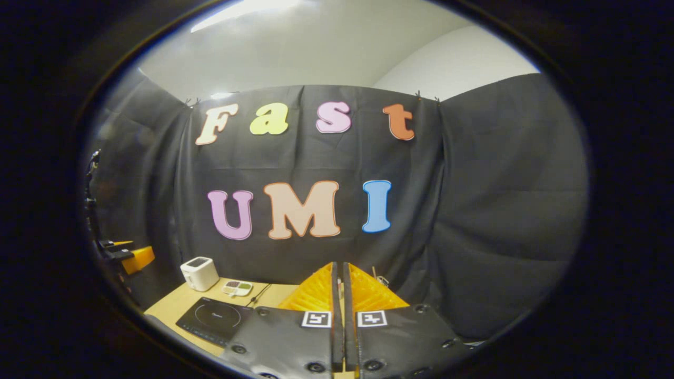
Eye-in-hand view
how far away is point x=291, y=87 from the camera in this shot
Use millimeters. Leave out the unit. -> 889
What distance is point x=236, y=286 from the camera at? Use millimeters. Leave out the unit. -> 692
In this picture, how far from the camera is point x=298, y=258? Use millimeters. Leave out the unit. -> 843
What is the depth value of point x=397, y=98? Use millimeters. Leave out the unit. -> 940
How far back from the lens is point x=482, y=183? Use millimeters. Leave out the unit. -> 623
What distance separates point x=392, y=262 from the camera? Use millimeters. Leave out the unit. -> 928
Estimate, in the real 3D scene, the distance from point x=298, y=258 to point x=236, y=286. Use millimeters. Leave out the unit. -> 437
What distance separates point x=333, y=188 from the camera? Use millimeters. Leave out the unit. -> 873
